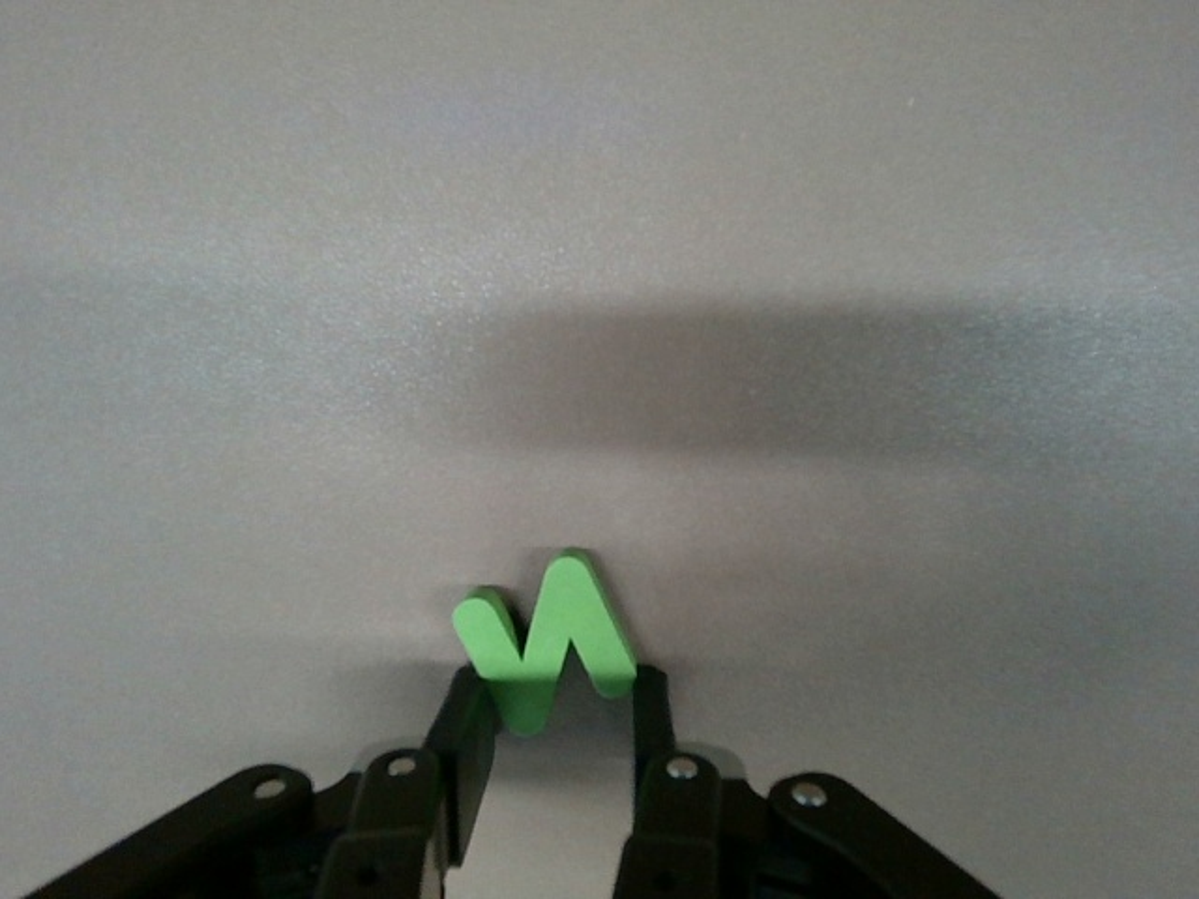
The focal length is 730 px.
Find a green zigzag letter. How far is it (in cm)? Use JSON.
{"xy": [546, 635], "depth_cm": 14.7}
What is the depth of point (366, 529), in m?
0.153
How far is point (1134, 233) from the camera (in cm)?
13.9
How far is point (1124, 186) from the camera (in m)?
0.138
